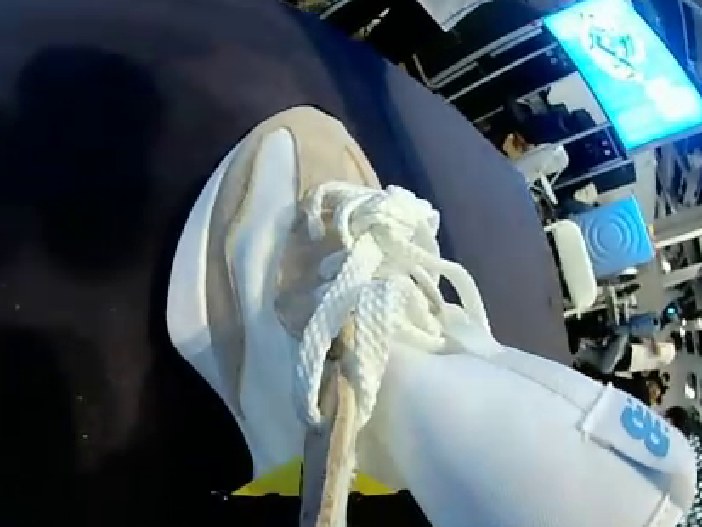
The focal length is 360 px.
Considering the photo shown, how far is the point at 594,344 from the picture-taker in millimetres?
2921

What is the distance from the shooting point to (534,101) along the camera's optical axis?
2.909 m

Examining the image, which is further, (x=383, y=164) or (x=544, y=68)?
(x=544, y=68)

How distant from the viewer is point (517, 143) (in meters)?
3.013

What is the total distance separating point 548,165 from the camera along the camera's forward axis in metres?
3.441

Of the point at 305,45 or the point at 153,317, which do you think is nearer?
the point at 153,317

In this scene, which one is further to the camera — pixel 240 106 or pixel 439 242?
pixel 439 242

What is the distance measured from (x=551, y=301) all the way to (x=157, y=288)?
0.710 m

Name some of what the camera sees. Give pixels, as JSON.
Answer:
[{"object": "laces", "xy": [362, 267]}]

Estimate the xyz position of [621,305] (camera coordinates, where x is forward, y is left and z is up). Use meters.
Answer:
(3.621, -3.467, -0.359)

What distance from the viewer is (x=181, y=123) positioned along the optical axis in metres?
0.192

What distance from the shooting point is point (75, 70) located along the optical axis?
0.148m

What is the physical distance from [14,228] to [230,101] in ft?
0.541

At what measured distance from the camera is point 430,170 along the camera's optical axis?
0.404 metres

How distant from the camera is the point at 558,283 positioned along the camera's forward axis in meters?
0.761

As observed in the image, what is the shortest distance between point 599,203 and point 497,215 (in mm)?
4979

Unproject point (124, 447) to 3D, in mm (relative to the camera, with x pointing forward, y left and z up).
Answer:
(115, 96, -76)

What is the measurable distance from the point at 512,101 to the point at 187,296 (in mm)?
3290
